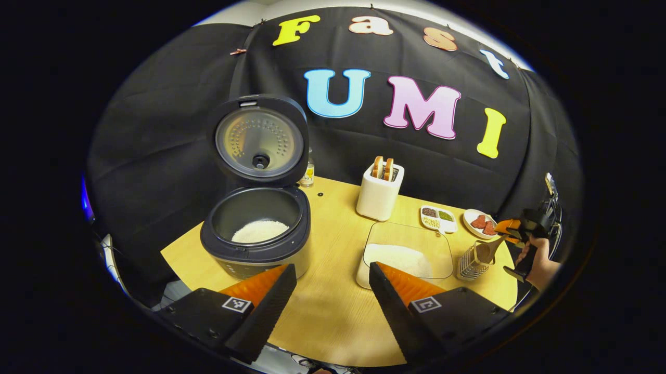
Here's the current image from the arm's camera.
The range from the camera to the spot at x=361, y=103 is 65.6 cm.
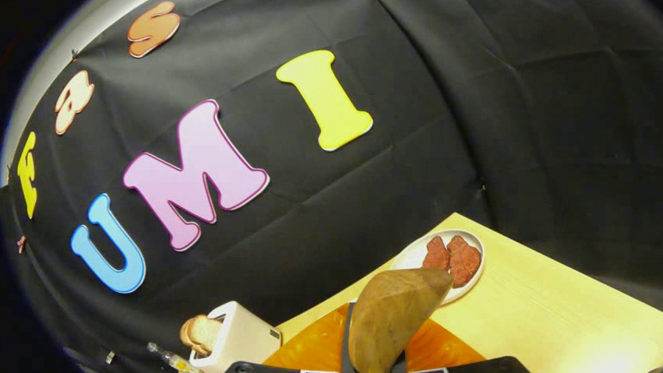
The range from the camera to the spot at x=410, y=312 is 7.1 cm.
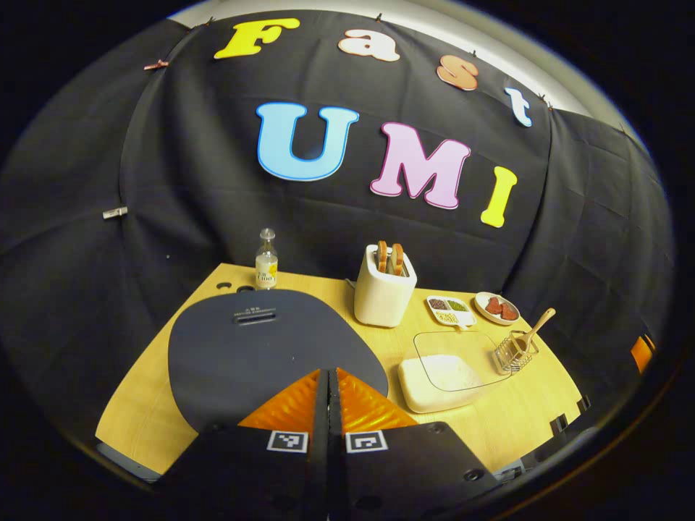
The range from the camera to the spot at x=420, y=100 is 59.3 cm.
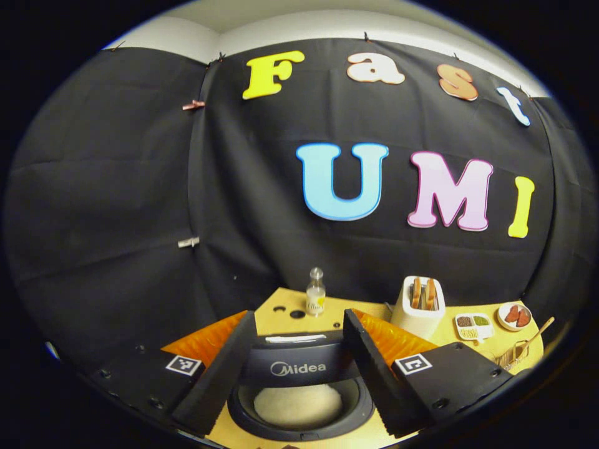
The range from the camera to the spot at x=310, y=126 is 66.6 cm.
